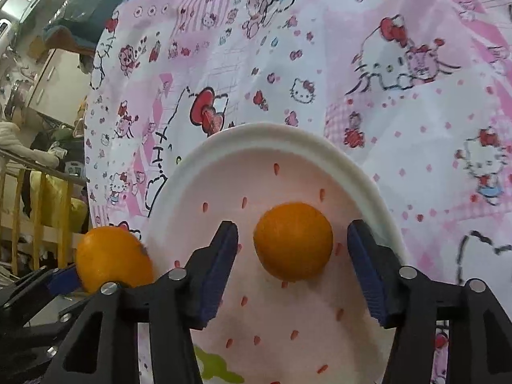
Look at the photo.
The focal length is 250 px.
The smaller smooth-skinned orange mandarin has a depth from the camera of 11.7 cm.
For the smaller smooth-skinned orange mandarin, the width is 4.2 cm.
